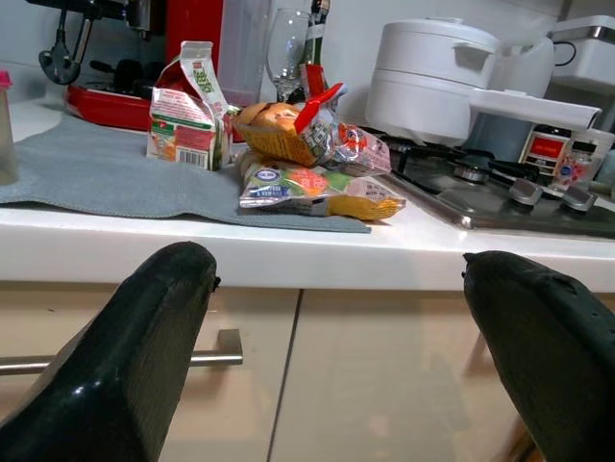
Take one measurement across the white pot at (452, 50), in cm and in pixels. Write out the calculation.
Actual size ≈ 17.8 cm
Opposite edges: (381, 37), (494, 58)
Size in the image = √((494 - 381)² + (58 - 37)²) = 115 px
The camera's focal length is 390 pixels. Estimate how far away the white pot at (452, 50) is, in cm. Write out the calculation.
Distance from the camera = focal length × actual size / size in the image = 390 × 17.8 / 115 = 60.4 cm
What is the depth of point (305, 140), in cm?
28.2
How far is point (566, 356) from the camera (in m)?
0.066
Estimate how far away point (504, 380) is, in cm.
8.8
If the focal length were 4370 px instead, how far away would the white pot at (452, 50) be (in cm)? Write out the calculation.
Distance from the camera = focal length × actual size / size in the image = 4370 × 17.8 / 115 = 676.4 cm
